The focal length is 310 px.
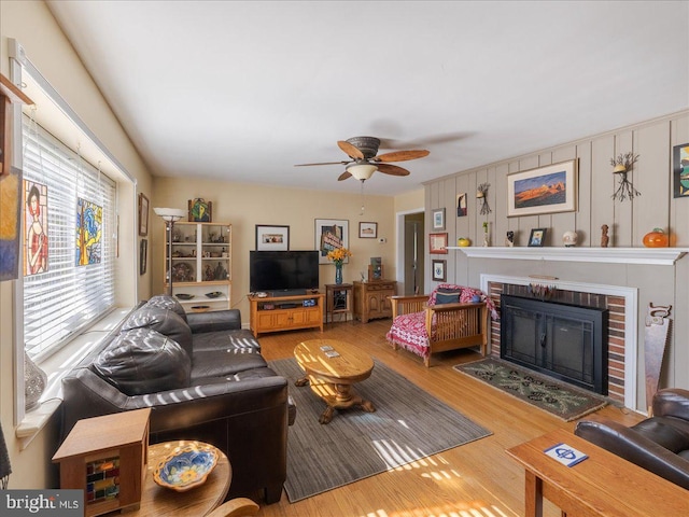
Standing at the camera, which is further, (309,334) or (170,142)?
(309,334)

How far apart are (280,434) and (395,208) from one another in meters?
5.40

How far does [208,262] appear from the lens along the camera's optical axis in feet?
16.2

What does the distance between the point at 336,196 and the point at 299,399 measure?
3921 mm

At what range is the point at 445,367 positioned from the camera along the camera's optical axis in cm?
365

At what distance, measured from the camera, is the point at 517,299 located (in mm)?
3656

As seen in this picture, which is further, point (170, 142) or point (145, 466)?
point (170, 142)

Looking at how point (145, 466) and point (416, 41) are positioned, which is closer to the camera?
point (145, 466)

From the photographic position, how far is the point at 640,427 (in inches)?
64.2

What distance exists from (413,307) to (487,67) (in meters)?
3.32

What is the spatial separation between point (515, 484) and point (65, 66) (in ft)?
11.0

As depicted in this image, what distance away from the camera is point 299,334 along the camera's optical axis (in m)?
5.05

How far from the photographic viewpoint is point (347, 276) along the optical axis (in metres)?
6.11

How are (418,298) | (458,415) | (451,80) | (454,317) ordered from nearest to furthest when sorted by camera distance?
(451,80)
(458,415)
(454,317)
(418,298)

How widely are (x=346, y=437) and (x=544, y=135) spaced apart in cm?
318

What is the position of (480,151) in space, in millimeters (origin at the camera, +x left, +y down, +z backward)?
(-1498, -1178, -3451)

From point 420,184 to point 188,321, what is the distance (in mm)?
3983

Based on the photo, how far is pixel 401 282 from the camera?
633cm

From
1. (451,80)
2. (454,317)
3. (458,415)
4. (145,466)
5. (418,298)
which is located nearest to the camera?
(145,466)

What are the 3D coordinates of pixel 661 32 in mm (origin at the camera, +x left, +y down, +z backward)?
(-1586, -1128, -1570)

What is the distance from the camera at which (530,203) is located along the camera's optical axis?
3.56 metres

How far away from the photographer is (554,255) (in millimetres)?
3273

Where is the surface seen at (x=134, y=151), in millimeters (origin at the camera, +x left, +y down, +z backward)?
(2238, -1139, -3338)
